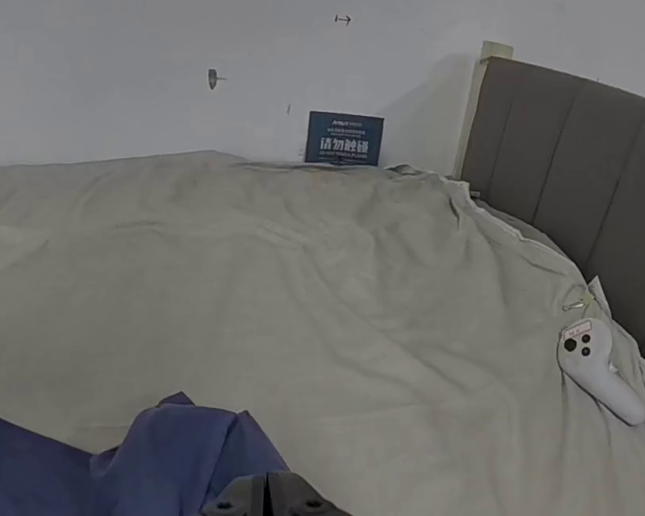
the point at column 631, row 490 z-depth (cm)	30.6
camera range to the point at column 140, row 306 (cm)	44.7
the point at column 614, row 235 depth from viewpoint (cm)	53.3
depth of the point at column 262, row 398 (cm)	36.4
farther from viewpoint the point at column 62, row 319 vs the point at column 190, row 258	point at column 190, row 258
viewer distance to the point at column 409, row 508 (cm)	29.0
